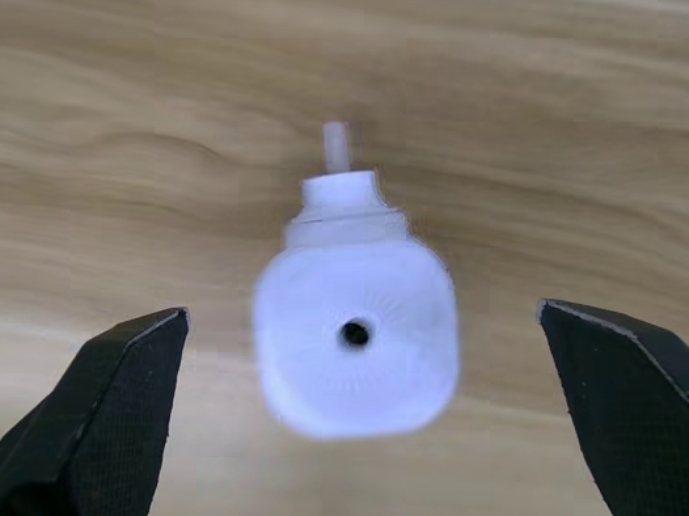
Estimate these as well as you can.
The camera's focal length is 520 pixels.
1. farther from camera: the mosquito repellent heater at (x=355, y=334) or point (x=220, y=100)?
Point (x=220, y=100).
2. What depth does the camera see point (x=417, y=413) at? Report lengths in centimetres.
Approximately 11.5 centimetres.
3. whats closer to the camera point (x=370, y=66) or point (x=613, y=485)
Point (x=613, y=485).
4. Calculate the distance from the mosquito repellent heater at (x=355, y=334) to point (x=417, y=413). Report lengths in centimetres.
Approximately 2.2 centimetres.
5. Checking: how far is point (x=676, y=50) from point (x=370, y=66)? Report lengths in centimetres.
Approximately 9.4 centimetres.
